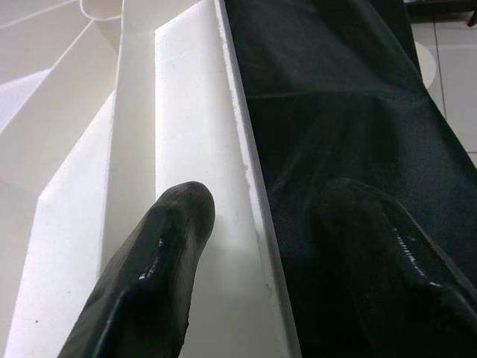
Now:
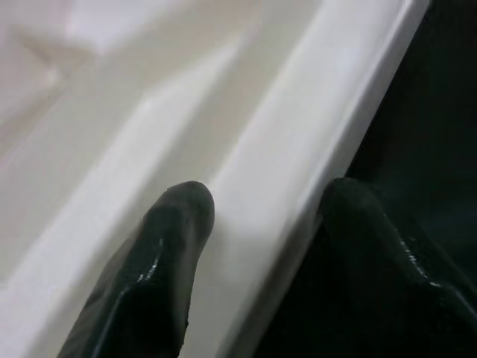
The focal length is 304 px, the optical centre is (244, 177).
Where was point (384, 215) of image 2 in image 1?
on the gripper
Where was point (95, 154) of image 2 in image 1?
out of view
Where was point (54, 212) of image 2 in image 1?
out of view
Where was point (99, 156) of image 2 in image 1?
out of view
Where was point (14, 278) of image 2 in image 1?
out of view
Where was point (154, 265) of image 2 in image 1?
on the gripper
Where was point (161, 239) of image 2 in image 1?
on the gripper
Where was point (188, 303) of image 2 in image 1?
on the gripper
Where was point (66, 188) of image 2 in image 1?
out of view
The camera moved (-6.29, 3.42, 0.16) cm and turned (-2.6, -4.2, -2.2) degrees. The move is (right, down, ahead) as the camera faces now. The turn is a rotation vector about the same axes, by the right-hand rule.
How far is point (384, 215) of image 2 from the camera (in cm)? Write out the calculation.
Match in image 1: it moves with the camera, so can't triangulate
Depth ~ 6.6 cm
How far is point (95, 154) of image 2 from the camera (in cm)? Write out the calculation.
Match in image 1: out of view, so can't triangulate
Depth ~ 16.8 cm
